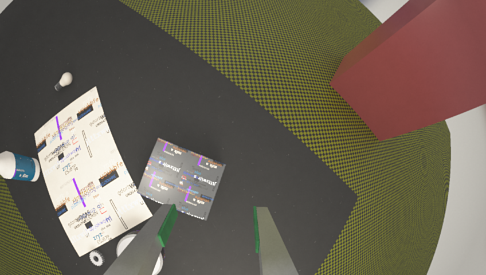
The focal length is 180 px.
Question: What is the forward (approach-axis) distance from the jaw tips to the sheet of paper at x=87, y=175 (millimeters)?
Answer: The approach depth from the fingertips to the sheet of paper at x=87, y=175 is about 138 millimeters.

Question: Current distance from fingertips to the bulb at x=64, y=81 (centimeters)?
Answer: The bulb at x=64, y=81 lies roughly 44.3 centimeters from the fingertips.

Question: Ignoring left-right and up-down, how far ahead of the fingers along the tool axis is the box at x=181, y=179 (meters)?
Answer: Depth-wise, along the approach, the box at x=181, y=179 lies in front of the fingers by 0.146 meters.

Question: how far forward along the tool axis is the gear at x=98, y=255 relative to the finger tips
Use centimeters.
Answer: Depth-wise, along the approach, the gear at x=98, y=255 lies in front of the fingers by 5.3 centimeters.

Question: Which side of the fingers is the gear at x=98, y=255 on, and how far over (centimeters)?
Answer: Taken left-right from the claw, the gear at x=98, y=255 is located 25.3 centimeters to the left.

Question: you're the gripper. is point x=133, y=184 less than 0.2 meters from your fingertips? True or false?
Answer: false

